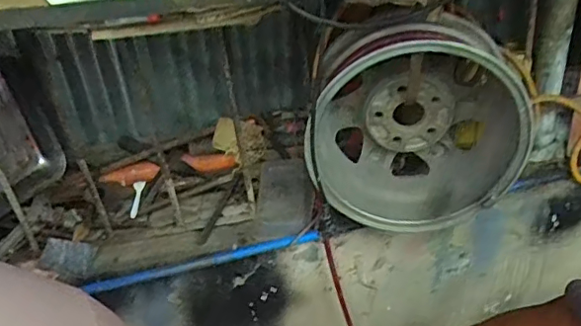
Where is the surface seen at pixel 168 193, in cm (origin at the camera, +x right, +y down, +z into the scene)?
(-26.0, 6.4, 118.8)

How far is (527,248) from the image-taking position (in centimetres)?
137.5

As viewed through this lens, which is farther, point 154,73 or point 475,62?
point 154,73

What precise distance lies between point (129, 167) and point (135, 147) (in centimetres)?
5.2

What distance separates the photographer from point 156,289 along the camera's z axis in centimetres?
119.7

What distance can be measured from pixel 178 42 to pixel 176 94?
0.540 ft

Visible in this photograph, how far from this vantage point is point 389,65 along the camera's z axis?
3.116 ft

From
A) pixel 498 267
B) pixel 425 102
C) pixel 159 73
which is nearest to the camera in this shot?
pixel 425 102

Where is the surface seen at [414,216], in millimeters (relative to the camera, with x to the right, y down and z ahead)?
(259, 112, 1166)

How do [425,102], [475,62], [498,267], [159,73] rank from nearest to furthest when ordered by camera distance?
[475,62]
[425,102]
[159,73]
[498,267]

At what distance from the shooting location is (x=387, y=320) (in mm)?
1414

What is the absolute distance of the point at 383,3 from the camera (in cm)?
75.2

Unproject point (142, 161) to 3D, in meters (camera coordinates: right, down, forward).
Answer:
(-0.349, -0.003, 1.318)

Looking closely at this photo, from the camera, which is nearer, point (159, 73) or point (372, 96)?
point (372, 96)

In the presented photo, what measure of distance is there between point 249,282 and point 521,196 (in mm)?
639

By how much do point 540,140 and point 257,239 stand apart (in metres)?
0.702

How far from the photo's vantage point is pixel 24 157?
110.2 centimetres

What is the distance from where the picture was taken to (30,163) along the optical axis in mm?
1104

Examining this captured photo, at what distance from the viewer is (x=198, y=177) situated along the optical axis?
1266mm

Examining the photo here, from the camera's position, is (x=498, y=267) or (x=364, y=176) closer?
(x=364, y=176)

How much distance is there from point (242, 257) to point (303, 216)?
0.158m

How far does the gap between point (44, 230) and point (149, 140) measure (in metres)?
0.296

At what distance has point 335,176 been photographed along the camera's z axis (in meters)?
1.141
